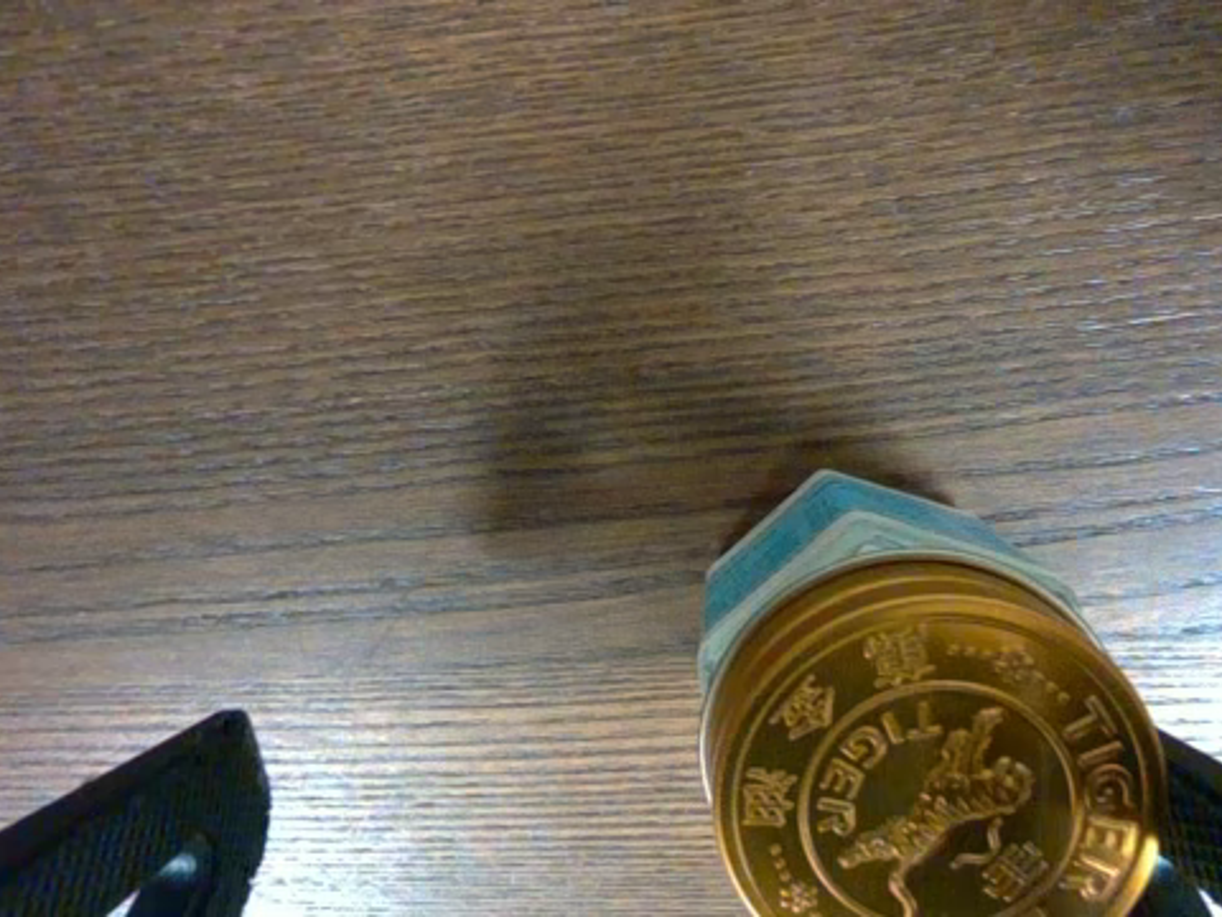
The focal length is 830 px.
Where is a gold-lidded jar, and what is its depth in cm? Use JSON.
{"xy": [933, 750], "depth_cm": 7.5}
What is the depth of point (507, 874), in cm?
13.3
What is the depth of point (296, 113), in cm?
12.0
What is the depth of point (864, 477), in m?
0.119
